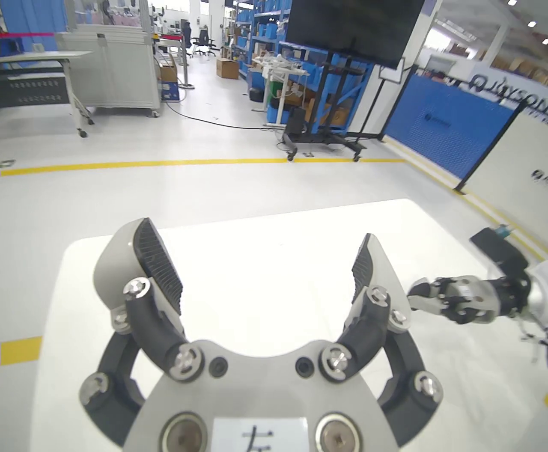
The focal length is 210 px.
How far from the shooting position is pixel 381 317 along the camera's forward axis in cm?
7.6

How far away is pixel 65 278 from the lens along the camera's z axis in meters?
0.324

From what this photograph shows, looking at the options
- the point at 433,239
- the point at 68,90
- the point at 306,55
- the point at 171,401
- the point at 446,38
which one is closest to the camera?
the point at 171,401

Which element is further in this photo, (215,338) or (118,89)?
(118,89)

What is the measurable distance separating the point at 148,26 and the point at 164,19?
4.686m

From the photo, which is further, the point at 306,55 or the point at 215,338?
the point at 306,55

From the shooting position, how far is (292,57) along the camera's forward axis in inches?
146.90

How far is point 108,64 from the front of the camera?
2.202 m

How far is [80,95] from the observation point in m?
2.289

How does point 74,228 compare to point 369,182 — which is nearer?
point 74,228

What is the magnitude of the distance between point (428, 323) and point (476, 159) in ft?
10.692

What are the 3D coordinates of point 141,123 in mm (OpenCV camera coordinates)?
(-1533, -1277, 2446)

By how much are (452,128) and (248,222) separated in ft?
11.470

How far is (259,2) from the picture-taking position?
4178 mm

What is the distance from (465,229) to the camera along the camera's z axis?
202.8 centimetres

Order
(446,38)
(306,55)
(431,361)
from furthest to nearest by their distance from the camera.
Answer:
(306,55) → (446,38) → (431,361)

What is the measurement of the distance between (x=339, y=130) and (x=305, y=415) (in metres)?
3.599

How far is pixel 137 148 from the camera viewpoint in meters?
2.012

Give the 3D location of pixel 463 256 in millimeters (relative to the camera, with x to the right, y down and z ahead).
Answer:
(580, 87, 573)

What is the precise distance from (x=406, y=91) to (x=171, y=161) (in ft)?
11.669

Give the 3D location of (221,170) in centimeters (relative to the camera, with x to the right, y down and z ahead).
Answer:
(-42.7, -53.8, 196.8)

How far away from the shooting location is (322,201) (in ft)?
6.206

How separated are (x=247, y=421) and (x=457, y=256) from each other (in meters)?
0.765
